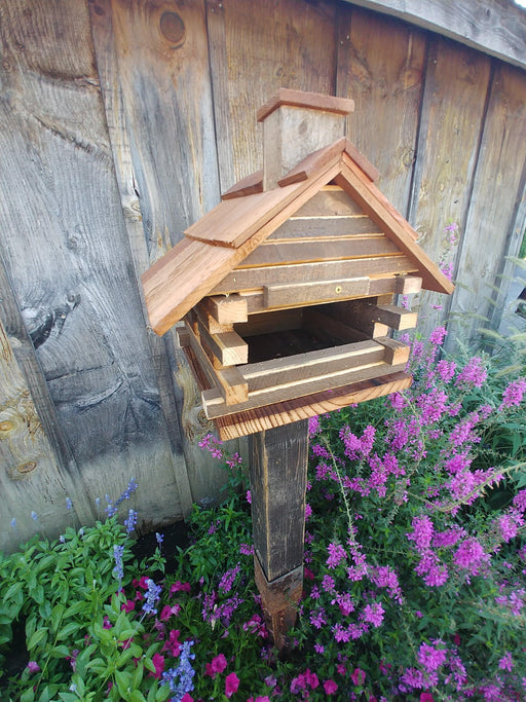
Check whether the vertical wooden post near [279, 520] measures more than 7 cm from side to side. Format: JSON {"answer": true}
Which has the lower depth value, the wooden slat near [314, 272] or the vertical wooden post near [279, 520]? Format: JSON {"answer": "wooden slat"}
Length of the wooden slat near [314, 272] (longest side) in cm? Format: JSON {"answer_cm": 24.6}
